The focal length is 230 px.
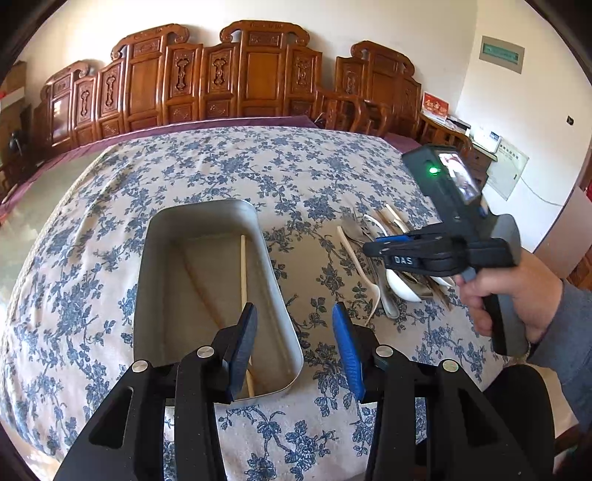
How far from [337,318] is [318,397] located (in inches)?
4.52

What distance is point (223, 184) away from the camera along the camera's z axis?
1.237 feet

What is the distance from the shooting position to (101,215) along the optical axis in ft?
0.933

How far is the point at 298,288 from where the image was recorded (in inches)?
9.81

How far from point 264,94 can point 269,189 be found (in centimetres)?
107.1

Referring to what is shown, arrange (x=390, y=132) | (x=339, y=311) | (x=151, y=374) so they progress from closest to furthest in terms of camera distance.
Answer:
1. (x=151, y=374)
2. (x=339, y=311)
3. (x=390, y=132)

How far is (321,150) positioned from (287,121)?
28.17 inches

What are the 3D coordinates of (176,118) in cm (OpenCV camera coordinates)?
(-68.9, -77.1, 101.5)

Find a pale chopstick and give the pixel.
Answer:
(243, 266)

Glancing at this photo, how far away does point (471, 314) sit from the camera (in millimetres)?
165

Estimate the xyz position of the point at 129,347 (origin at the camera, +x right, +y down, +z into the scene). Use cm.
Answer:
(-16.3, 9.4, 16.4)

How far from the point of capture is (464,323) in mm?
235

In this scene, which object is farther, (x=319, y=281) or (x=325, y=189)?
(x=325, y=189)

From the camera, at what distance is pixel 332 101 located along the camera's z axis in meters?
0.962

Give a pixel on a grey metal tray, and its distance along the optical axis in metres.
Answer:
[263, 288], 0.240 metres

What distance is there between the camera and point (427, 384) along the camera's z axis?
0.184ft

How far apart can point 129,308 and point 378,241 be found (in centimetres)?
30.2

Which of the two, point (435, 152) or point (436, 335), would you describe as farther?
point (436, 335)

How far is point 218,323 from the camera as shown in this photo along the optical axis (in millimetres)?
205
